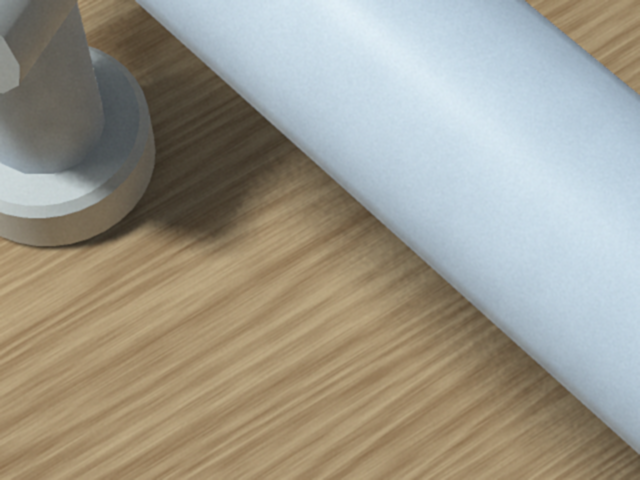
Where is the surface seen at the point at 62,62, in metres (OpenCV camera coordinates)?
(-0.104, -0.072, 0.658)

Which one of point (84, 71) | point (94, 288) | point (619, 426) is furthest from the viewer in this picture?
point (94, 288)

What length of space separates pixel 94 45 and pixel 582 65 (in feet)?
1.636

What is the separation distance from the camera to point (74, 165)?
72.2cm

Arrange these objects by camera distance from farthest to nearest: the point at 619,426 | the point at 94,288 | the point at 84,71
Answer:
the point at 94,288 > the point at 84,71 > the point at 619,426

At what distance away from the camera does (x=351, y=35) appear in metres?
0.325

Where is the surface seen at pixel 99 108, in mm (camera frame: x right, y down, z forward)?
(-97, -58, 717)

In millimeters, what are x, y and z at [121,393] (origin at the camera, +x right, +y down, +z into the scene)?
(-87, 67, 709)

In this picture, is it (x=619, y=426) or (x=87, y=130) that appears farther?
(x=87, y=130)

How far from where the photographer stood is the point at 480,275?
0.323 metres

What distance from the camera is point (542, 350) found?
32.2 centimetres

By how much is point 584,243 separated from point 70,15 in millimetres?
381

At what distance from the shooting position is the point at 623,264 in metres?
0.306

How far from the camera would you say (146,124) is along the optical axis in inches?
28.91

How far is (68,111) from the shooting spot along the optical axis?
0.686 m

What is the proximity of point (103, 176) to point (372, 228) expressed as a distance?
0.410 ft

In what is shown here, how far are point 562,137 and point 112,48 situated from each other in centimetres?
50.7

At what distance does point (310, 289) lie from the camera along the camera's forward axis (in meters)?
0.731

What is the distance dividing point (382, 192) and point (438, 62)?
3.0cm

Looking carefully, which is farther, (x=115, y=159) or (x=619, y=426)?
(x=115, y=159)

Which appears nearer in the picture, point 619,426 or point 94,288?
point 619,426

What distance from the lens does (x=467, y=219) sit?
1.046 ft

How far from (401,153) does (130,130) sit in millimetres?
420
